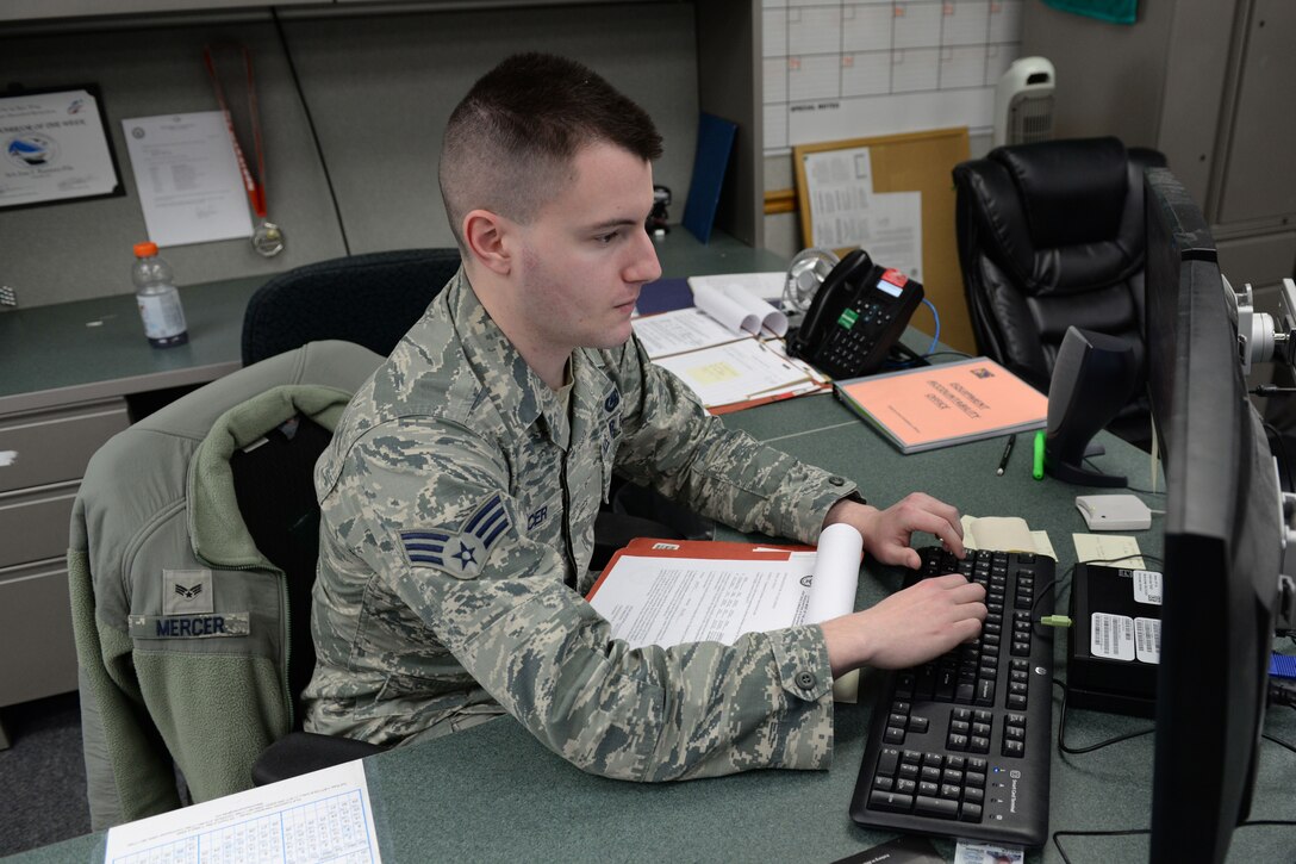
Please estimate the real-world length of the hanging lanyard @ (251, 184), taking its longest visible dimension. Give it in centimetres. Number only.
40.7
The printed spreadsheet paper @ (262, 825) to the white paper in folder @ (727, 590), how far? Give it in centimetres. Number only.
47.0
Could you estimate how far the black computer keyboard @ (970, 719) is from the camera? Give it in centimetres. Number only.
102.5
